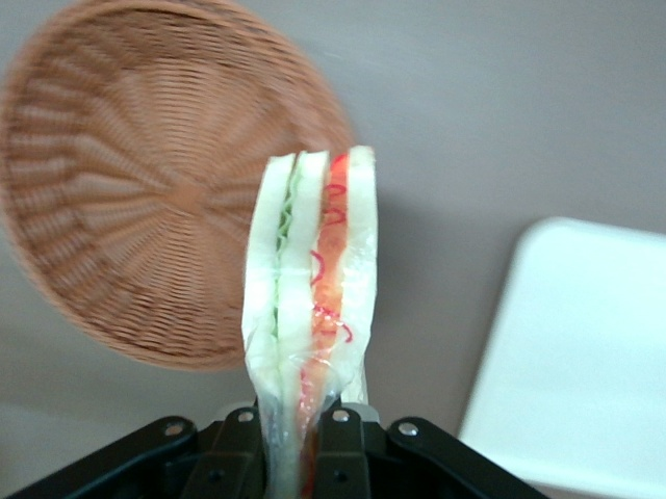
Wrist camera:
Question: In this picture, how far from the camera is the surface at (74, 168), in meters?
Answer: About 0.354 m

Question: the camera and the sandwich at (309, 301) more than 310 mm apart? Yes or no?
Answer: No

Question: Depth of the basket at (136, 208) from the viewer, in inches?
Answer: About 14.3 in

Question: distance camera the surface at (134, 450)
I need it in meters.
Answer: About 0.100 m

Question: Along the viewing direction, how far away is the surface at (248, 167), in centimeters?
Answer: About 34.1 cm

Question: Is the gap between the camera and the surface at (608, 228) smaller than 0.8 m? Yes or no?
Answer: Yes

